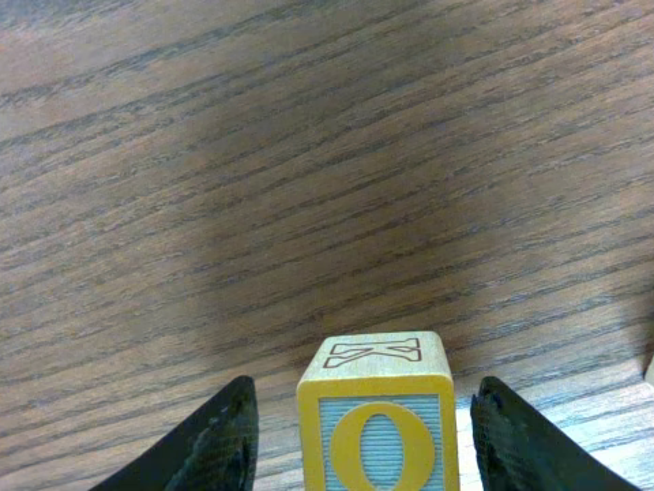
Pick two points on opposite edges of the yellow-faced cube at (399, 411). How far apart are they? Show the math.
Actual size ≈ 2.9 cm
Edge pixels: (299, 416), (454, 409)
Apparent size = sqrt((454 - 299)^2 + (416 - 409)^2) = 155 px
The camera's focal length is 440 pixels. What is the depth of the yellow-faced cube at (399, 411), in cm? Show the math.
Depth = focal length * actual size / apparent size = 440 * 2.9 / 155 = 8.2 cm
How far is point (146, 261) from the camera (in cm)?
11.6
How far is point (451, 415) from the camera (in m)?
0.08
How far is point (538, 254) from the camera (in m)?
0.11
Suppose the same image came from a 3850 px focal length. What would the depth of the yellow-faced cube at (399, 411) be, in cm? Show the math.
Depth = focal length * actual size / apparent size = 3850 * 2.9 / 155 = 72.0 cm
